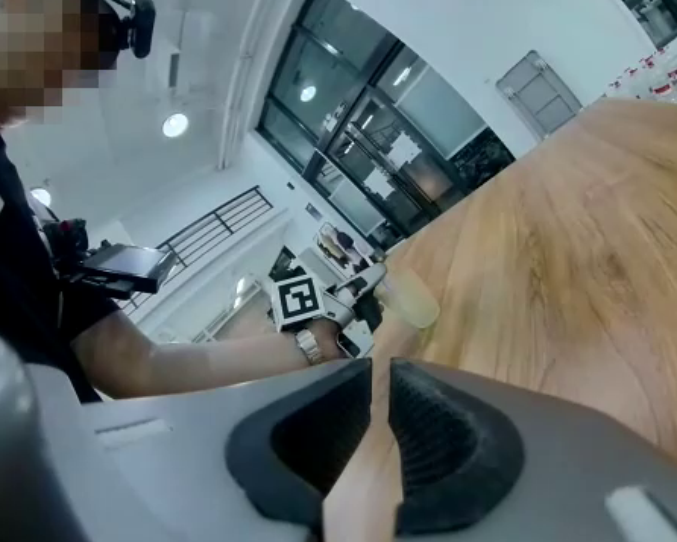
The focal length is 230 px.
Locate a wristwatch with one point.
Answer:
(305, 346)

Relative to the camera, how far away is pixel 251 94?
323.3 centimetres

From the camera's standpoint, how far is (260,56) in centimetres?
268.5

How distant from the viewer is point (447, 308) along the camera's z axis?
0.332 m

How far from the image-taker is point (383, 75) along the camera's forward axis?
7.675 ft

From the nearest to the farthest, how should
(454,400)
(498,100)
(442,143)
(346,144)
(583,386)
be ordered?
(454,400)
(583,386)
(498,100)
(442,143)
(346,144)

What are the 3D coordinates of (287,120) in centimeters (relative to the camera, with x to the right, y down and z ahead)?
(-98.0, -257.7, 357.3)

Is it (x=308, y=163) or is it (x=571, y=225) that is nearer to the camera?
(x=571, y=225)

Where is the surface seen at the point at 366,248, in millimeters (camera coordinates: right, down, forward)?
(483, -397, 3975)

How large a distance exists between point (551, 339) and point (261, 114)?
16.287 feet

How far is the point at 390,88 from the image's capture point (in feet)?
7.915

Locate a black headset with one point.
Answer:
[141,25]

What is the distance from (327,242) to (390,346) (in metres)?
3.801

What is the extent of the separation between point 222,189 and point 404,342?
5032 mm

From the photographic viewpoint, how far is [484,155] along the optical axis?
2.063 metres

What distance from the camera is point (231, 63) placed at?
276.4cm

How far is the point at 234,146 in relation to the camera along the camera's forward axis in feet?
13.699

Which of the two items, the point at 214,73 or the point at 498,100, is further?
the point at 214,73

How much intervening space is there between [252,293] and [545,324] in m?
5.344
